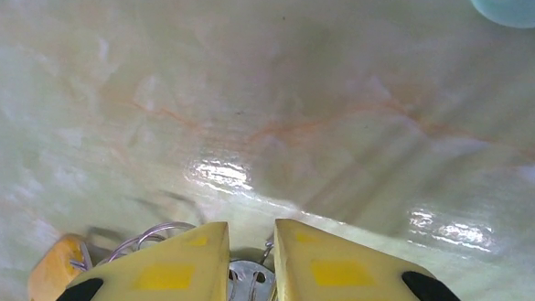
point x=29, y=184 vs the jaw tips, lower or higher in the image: higher
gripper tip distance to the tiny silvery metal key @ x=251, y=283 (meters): 0.036
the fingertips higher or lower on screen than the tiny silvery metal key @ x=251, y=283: higher
